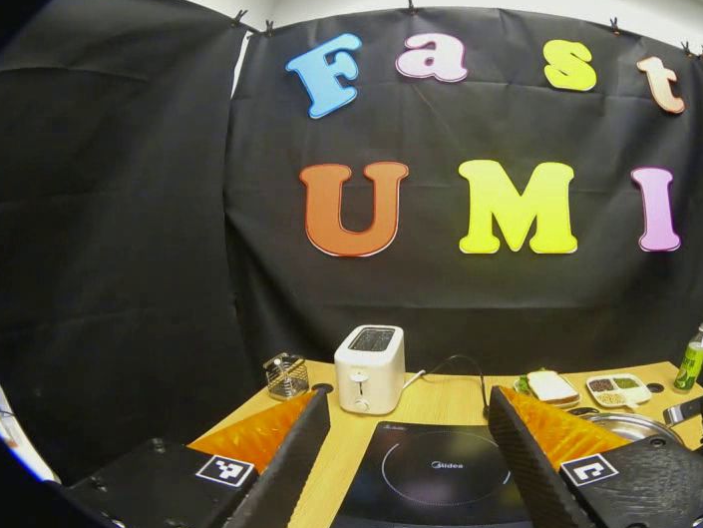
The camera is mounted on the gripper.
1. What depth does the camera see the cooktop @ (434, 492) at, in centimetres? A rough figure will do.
31 centimetres from the camera.
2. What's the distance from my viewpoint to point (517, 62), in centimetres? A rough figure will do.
67 centimetres.
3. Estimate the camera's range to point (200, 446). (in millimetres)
Depth: 89 millimetres.
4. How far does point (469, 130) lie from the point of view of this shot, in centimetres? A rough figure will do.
Somewhere near 75 centimetres.
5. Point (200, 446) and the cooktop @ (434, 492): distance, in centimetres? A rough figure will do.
38 centimetres or so.
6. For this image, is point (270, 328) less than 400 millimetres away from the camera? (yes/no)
no
